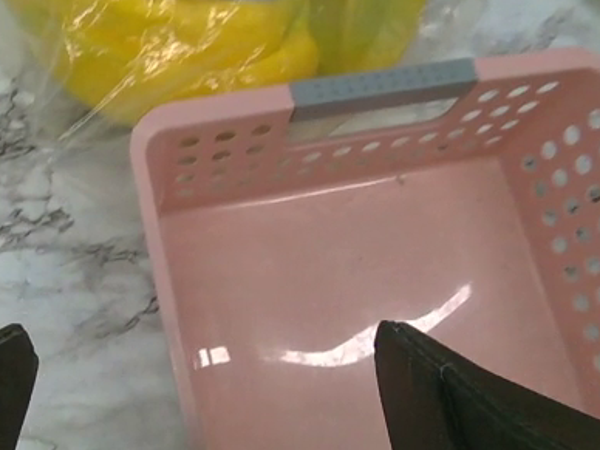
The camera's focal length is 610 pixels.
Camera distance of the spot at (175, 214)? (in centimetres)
I'd estimate 29.6 cm.
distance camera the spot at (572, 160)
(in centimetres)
Estimated at 29.9 cm.
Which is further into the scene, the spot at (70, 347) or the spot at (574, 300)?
The spot at (574, 300), I'd say.
